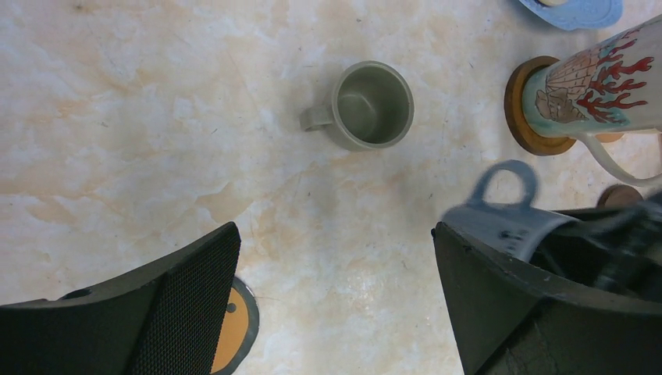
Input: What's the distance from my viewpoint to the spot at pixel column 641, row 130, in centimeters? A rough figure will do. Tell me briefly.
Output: Estimated at 28 cm.
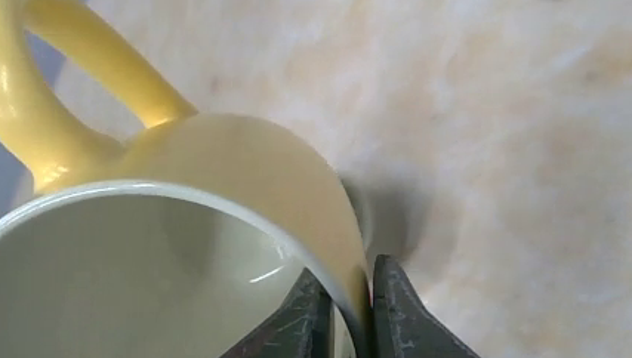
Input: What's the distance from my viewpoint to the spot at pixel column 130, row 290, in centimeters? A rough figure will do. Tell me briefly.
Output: Estimated at 17 cm.
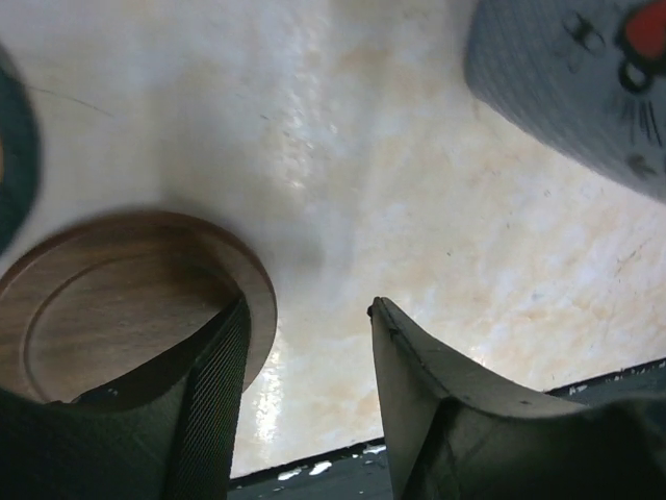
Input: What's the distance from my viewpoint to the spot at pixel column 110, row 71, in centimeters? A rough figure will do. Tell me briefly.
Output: Estimated at 11 cm.
